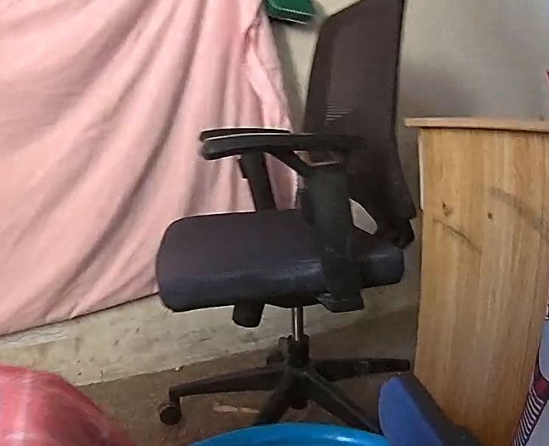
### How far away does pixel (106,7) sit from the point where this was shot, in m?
about 1.057 meters

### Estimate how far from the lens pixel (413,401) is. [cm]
about 9.6 centimeters

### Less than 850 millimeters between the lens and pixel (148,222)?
nope

